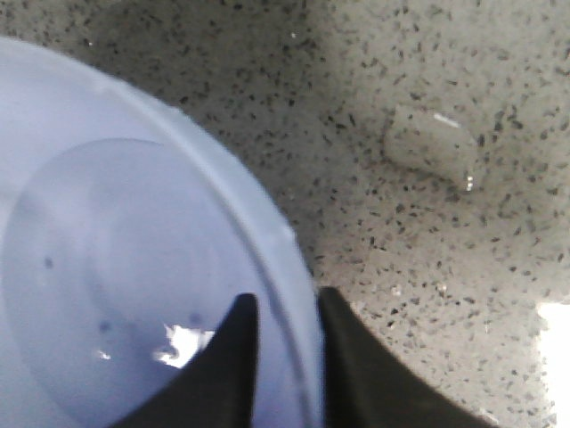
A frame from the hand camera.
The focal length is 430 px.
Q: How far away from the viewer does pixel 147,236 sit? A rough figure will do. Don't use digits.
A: One hundred forty-nine millimetres.
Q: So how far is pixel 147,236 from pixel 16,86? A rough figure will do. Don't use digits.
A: Sixty millimetres.
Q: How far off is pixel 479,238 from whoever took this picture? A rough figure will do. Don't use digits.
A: One hundred thirty-one millimetres.
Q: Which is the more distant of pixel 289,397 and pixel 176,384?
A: Pixel 289,397.
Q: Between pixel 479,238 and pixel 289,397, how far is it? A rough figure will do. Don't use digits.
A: Seventy-two millimetres.
